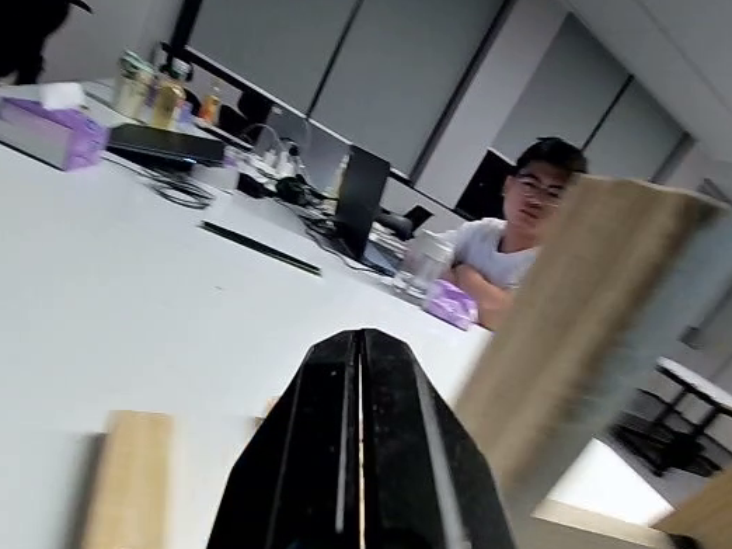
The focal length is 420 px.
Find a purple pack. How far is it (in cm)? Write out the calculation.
Location: (448, 301)
Opposite edges: (427, 292), (478, 317)
Size in the image = √((478 - 427)² + (317 - 292)²) = 57 px
Real size ≈ 13.2 cm
Distance = focal length · real size / size in the image = 420 · 13.2 / 57 = 97.3 cm
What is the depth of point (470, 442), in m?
0.064
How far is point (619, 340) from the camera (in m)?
0.109
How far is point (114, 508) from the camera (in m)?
0.201
